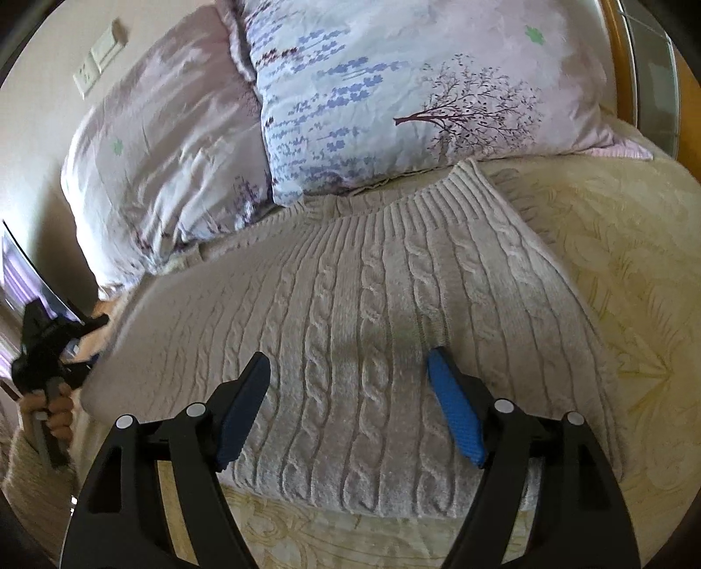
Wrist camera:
At what distance from the camera does the surface at (305, 88) appear? A rough figure will do. Tell me briefly.

Close to 0.21m.

Judging from the image, how far is the surface at (378, 500) from the surface at (483, 215)? A rough figure will do. Answer in a sentence.

I get 0.16m.

Figure out whether the surface at (502, 180) or the surface at (483, 215) is nearer the camera. Tell me briefly.

Should be the surface at (483, 215).

Quick one: the surface at (474, 383) or the surface at (498, 87), which is farther out from the camera? Answer in a sentence.

The surface at (498, 87) is further.

Please report the distance between the lens and the surface at (378, 500). A rough figure will do. Tell me briefly.

Somewhere near 0.08m.

